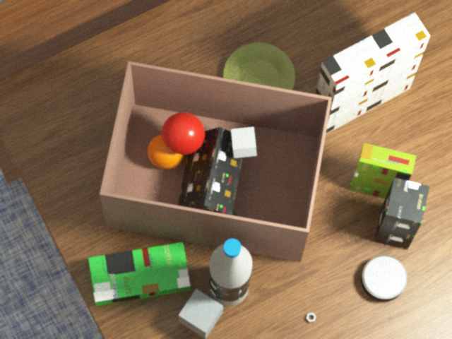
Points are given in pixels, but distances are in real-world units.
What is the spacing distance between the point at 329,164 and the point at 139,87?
402mm

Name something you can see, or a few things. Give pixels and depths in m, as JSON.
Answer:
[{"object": "box", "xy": [380, 169], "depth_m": 2.792}, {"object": "block", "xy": [244, 142], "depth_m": 2.836}]

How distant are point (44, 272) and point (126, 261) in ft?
2.859

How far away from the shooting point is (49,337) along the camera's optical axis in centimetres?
364.7

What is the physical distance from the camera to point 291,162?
2.965 metres

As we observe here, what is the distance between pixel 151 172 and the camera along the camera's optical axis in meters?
2.954

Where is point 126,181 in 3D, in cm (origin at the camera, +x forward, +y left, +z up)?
(294.7, 19.4, -2.3)

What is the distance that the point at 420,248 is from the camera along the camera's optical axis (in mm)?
2921

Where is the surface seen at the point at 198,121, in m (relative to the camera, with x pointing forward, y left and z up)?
(2.854, 0.051, 0.090)

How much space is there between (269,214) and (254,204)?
35mm

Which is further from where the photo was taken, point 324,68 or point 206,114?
point 206,114

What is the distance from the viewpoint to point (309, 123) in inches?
114.70

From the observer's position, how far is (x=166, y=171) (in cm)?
295.5

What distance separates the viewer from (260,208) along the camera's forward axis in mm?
2936

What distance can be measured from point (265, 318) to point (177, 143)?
37.1 centimetres

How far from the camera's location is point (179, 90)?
287.0 cm
